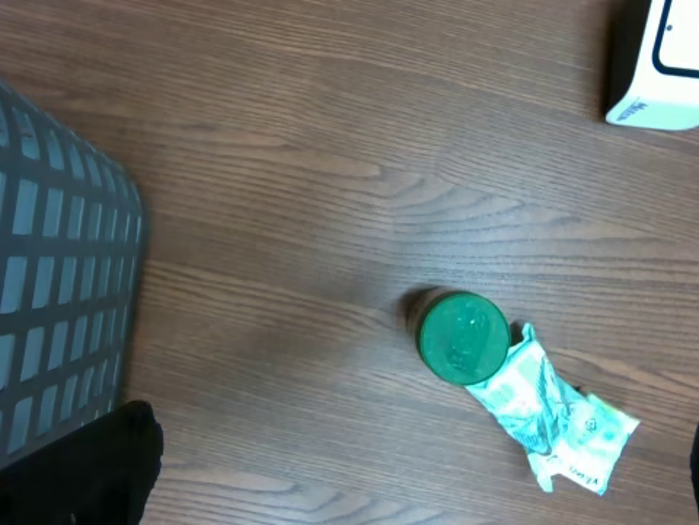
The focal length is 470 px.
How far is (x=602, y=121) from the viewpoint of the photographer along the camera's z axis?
409mm

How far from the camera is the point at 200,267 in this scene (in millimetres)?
418

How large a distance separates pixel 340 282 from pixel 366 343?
5.8 cm

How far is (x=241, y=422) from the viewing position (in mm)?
416

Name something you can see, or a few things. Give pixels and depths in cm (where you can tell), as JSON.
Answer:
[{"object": "dark mesh basket", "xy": [18, 279]}, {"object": "scanner", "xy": [682, 60], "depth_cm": 34.2}]

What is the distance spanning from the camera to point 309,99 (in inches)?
16.42

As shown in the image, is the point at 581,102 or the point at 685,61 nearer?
the point at 685,61

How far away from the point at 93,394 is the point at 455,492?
299 millimetres

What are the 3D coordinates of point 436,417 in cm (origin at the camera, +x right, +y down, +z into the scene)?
(7.7, 13.7, 41.1)

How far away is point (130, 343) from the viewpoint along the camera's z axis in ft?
1.377

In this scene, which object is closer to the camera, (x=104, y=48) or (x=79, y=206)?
(x=79, y=206)

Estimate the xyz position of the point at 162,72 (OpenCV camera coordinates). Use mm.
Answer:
(-159, -163, 421)

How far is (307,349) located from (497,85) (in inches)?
11.32

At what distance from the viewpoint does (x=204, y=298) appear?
0.418m

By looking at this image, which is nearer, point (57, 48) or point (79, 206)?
point (79, 206)

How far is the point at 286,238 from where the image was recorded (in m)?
0.416

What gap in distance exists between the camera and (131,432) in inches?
3.51

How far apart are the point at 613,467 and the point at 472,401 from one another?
0.146 metres
